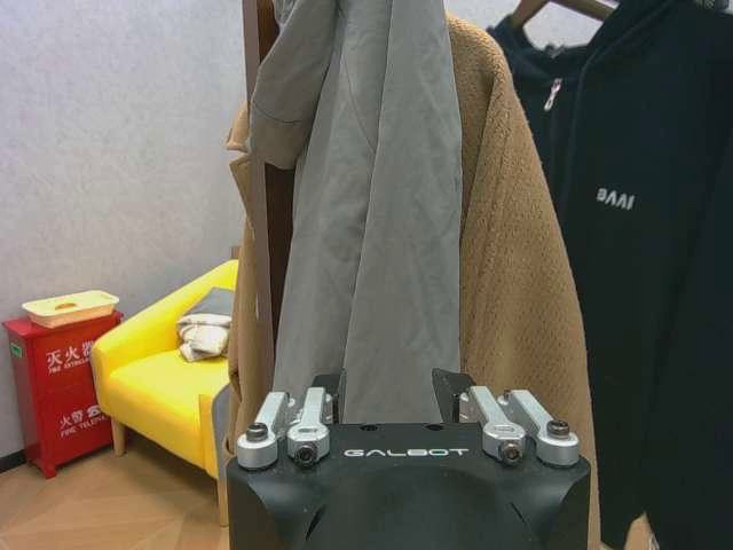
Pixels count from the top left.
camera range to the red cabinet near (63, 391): 1.72m.
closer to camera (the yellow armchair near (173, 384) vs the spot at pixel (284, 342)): The spot at pixel (284, 342).
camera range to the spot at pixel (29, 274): 1.75m.
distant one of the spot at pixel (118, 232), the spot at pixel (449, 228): The spot at pixel (118, 232).
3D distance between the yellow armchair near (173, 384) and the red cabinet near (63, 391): 0.49m.
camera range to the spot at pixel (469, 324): 0.33m.
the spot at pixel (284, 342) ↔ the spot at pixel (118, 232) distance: 1.98m.
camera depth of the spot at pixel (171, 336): 1.92m.
